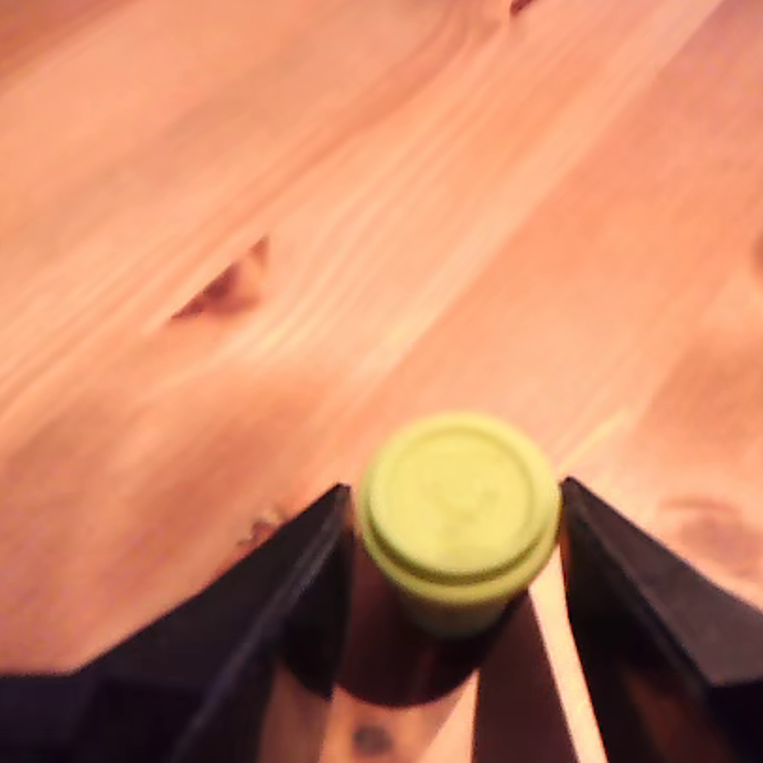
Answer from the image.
Query: width of the green coffee capsule? Report lengths in centimeters. Number only.
Result: 3.1
